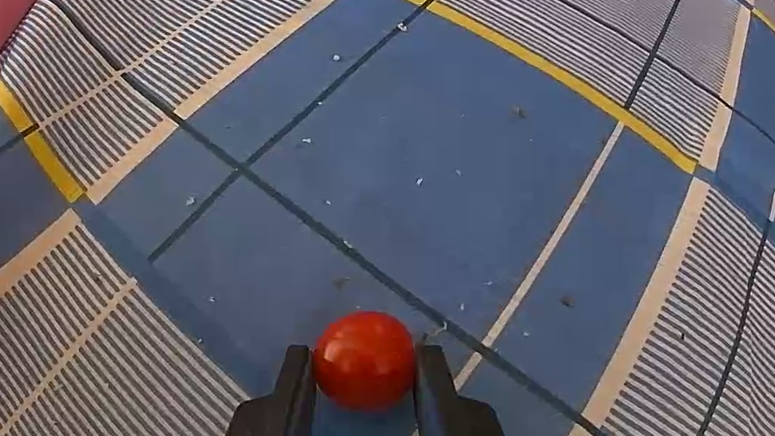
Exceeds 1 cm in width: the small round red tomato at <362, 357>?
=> Yes
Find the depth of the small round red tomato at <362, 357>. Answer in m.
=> 0.113
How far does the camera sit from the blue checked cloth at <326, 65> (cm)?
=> 18.3
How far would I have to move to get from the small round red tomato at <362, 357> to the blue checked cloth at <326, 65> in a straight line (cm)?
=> 11.8
